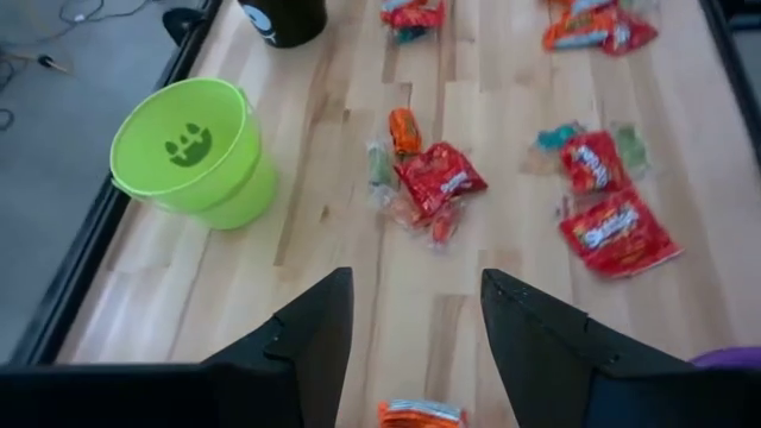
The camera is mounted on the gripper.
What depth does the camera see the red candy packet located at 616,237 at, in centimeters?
Around 36.2 centimeters.

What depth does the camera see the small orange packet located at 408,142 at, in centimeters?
Around 44.9 centimeters.

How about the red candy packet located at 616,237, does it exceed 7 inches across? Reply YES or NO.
NO.

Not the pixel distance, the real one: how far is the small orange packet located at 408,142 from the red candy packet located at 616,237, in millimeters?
Around 236 millimeters.

